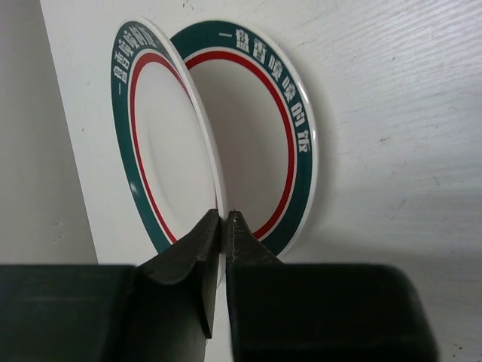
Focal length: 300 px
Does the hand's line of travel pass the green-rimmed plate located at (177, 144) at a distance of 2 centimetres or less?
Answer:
nope
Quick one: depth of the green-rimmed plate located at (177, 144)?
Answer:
21.8 centimetres
